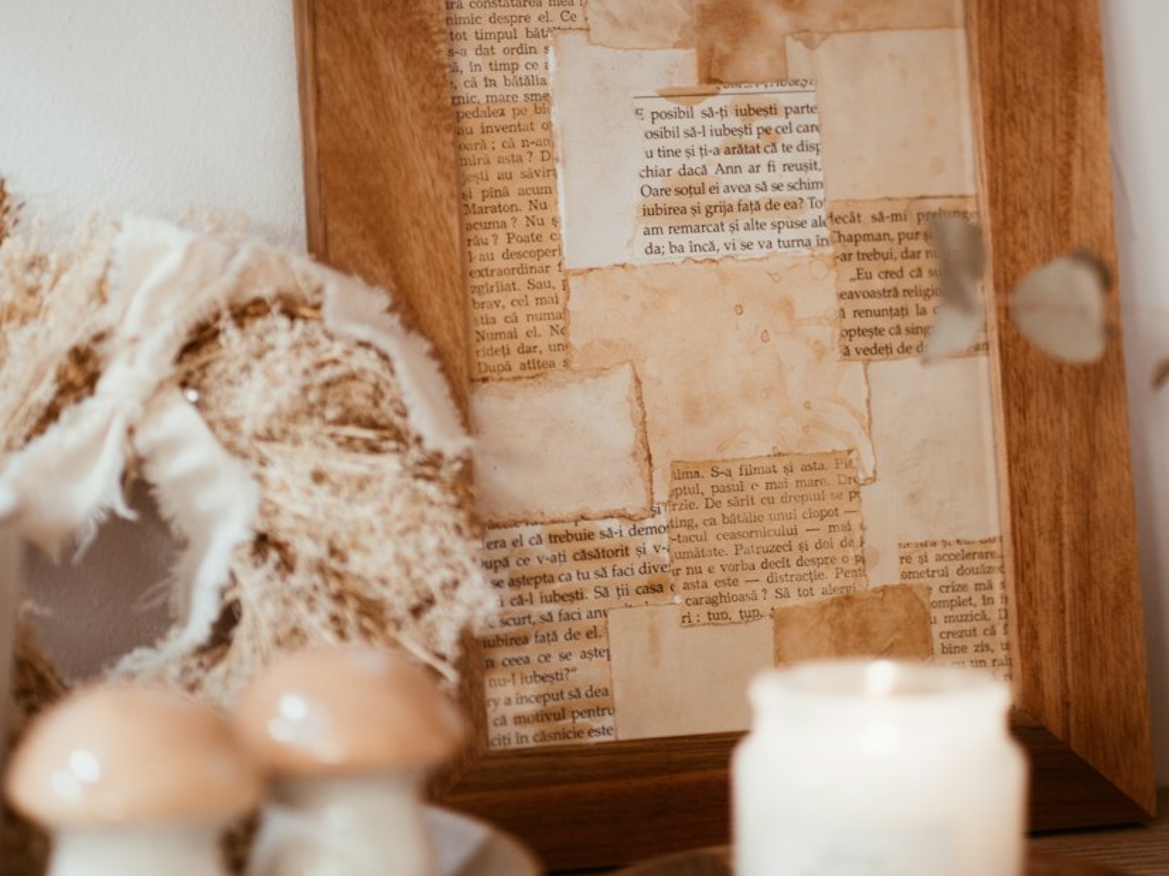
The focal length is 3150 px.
- farther target (the wooden picture frame near column 1015, row 129, the ceramic mushroom figurine near column 344, row 796): wooden picture frame
- sensor-to-beige mushroom cap near column 347, row 713 distance (cm): 51.8
- the white wax candle near column 879, row 817 depth (cm): 52.9
- the white wax candle near column 879, row 817 → the beige mushroom cap near column 347, row 713 length (cm): 9.1
- estimated depth of the spot at column 1090, row 636 (cm): 66.5
